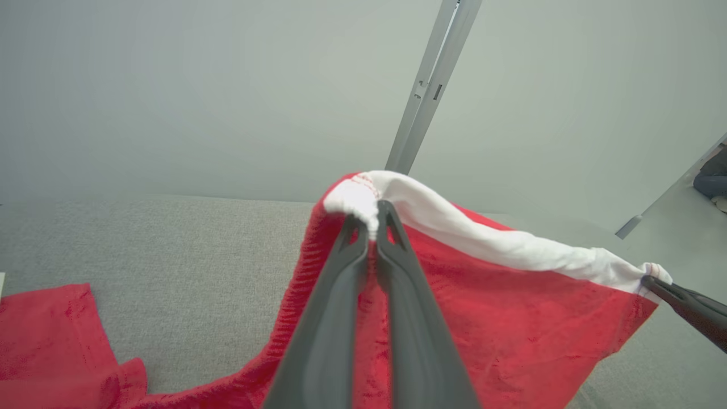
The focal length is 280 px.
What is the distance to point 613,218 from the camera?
43.78 inches

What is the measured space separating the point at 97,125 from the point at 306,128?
0.410m

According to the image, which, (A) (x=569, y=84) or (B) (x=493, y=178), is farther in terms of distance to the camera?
(B) (x=493, y=178)

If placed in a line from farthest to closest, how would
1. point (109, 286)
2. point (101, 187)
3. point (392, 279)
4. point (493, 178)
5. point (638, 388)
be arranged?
point (493, 178) > point (101, 187) > point (638, 388) > point (109, 286) > point (392, 279)

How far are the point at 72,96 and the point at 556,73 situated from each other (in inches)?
40.16

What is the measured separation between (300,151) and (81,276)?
0.453m

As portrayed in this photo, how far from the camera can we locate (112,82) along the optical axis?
48.1 centimetres

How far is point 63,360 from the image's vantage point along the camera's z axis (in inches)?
7.40

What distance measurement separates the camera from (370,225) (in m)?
0.086

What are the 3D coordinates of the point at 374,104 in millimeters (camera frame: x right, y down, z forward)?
(24, -201, 611)

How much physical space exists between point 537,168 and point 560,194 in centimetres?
19.4

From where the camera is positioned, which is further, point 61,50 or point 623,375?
point 61,50

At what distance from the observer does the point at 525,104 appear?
687mm

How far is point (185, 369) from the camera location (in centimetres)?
21.6

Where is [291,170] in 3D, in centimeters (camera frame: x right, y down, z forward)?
(-17.5, -6.3, 67.5)

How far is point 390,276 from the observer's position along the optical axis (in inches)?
2.83

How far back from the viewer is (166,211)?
1.130 ft

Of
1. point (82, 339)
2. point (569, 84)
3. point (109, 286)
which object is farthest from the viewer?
point (569, 84)

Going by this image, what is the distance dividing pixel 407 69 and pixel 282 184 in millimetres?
397

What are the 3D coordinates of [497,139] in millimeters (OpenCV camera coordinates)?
(361, -152, 739)

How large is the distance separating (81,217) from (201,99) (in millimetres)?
311

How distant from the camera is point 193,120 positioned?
553 mm
